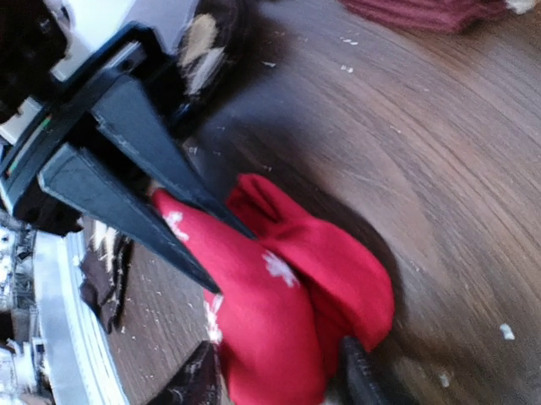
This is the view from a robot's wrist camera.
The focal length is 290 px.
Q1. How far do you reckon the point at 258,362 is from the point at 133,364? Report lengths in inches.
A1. 7.2 in

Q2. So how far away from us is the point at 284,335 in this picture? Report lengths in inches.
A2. 3.0 in

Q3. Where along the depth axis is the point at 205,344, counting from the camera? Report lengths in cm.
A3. 8.6 cm

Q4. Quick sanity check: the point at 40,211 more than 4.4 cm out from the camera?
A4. yes

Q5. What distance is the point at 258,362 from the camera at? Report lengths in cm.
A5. 7.6 cm

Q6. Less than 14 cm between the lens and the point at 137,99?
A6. yes

